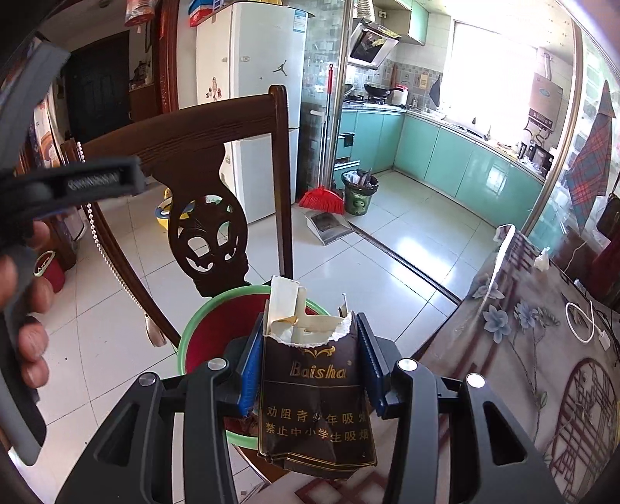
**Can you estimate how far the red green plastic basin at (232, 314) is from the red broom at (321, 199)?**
126.8 cm

